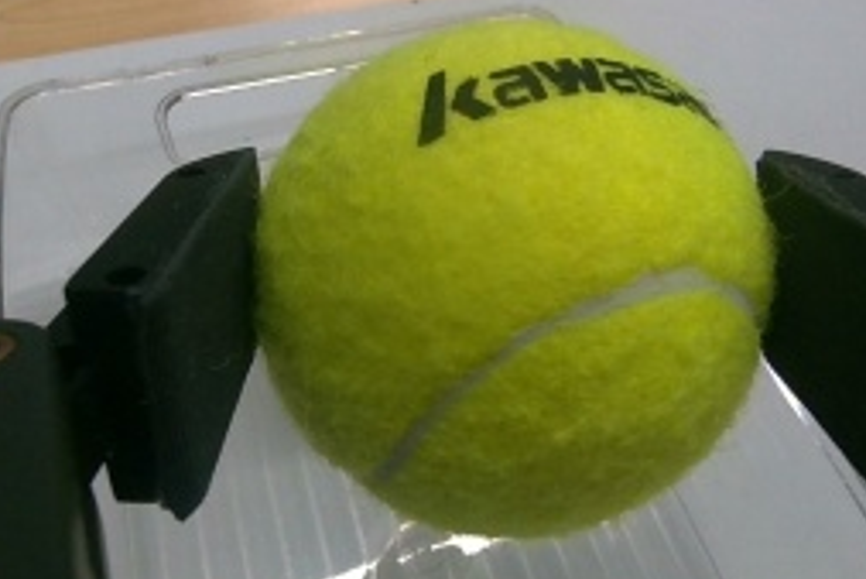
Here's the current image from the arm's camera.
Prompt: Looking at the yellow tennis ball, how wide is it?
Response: 56 mm.

